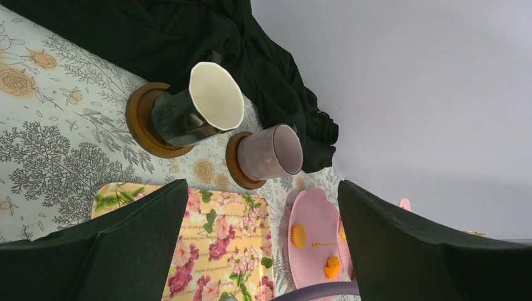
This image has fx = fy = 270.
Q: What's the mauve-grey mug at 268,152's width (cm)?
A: 8 cm.
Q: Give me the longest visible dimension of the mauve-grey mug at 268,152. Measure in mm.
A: 116 mm.
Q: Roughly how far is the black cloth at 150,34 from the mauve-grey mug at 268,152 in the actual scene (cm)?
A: 24 cm.
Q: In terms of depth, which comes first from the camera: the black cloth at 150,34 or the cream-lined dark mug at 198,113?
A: The cream-lined dark mug.
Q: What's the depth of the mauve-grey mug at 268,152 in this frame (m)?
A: 0.43 m.
